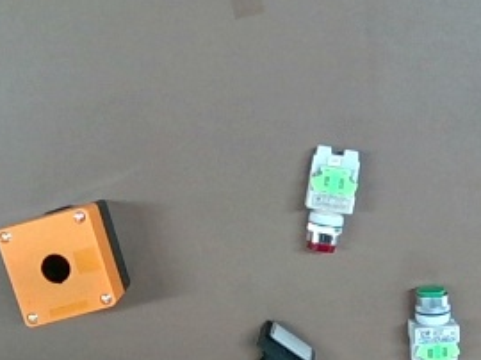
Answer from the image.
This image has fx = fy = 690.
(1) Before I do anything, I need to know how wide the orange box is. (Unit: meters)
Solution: My estimate is 0.083 m.
